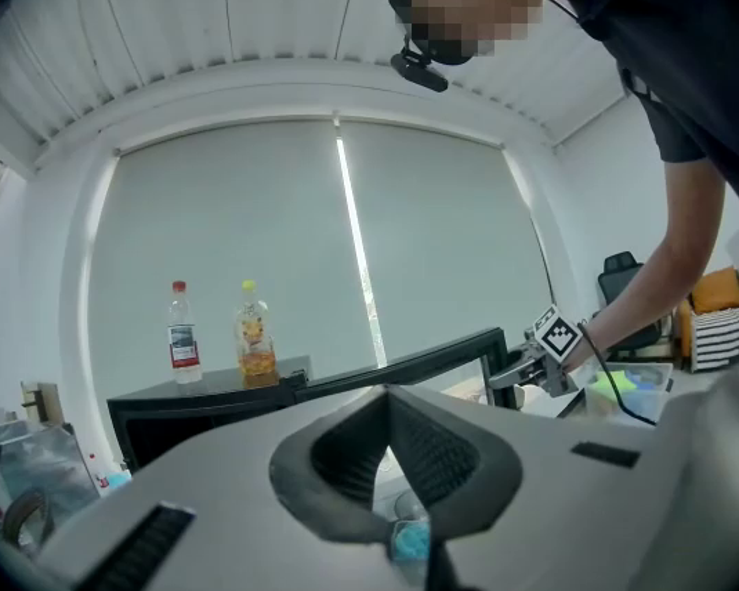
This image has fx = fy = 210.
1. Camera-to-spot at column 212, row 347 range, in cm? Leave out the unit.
89.7
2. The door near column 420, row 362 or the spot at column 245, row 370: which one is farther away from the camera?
spot at column 245, row 370
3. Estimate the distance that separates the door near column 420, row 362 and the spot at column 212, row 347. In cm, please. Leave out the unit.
104.6
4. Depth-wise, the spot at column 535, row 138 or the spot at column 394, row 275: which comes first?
spot at column 394, row 275
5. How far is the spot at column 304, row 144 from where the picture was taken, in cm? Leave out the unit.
116.0
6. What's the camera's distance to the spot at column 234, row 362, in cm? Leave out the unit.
91.5
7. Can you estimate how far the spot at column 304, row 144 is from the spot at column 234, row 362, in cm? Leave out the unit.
136.5
